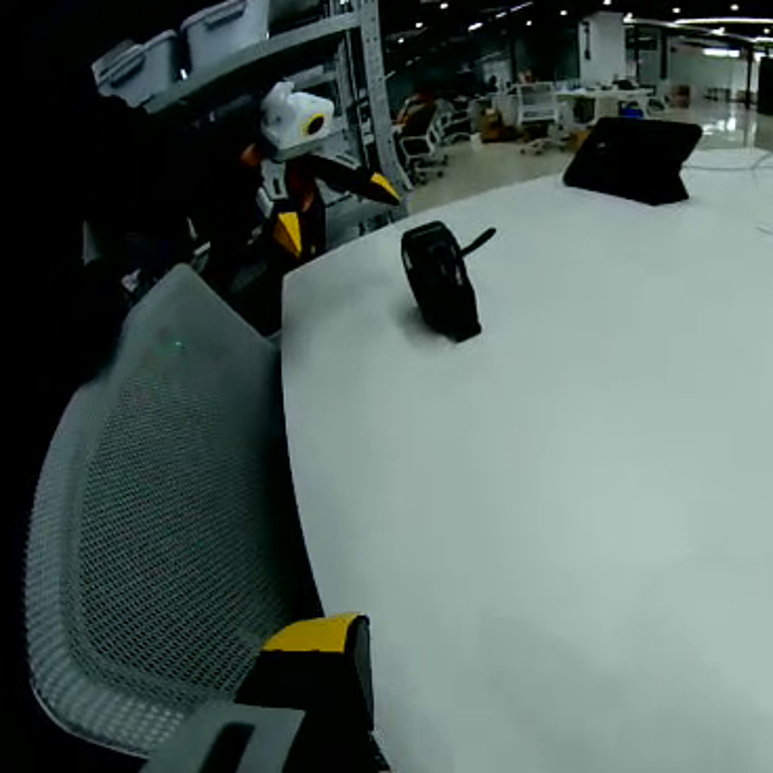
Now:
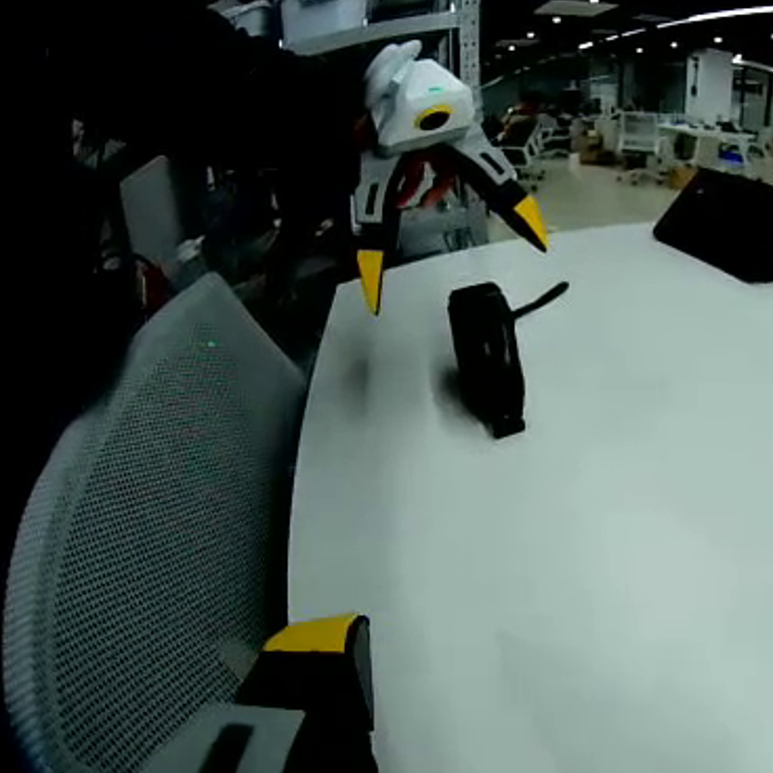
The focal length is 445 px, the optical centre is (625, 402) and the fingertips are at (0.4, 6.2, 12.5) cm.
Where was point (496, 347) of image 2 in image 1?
[449, 267]
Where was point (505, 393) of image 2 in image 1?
[460, 308]
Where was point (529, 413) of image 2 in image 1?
[483, 319]
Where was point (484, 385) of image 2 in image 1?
[441, 303]
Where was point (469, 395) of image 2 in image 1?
[428, 316]
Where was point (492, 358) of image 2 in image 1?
[446, 277]
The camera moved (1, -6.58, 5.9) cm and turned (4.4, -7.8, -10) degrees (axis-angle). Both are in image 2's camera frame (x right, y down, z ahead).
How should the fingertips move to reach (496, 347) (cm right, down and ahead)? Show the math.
Same point in image 1: (449, 267)
Lens distortion: too large to triangulate
Depth by eye ≈ 30.8 cm
Right of the camera ≈ -9.2 cm
Down from the camera ≈ -4.0 cm
Offset = (right, down, depth) − fingertips = (-9.2, -4.0, 30.8) − (0.4, 6.2, 12.5) = (-9.6, -10.2, 18.3) cm
Is that point where the fingertips would close? no
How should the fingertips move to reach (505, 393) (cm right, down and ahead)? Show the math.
Same point in image 1: (460, 308)
Lens distortion: too large to triangulate
Depth by eye ≈ 31.5 cm
Right of the camera ≈ -8.7 cm
Down from the camera ≈ -0.7 cm
Offset = (right, down, depth) − fingertips = (-8.7, -0.7, 31.5) − (0.4, 6.2, 12.5) = (-9.1, -6.9, 19.0) cm
Is that point where the fingertips would close? no
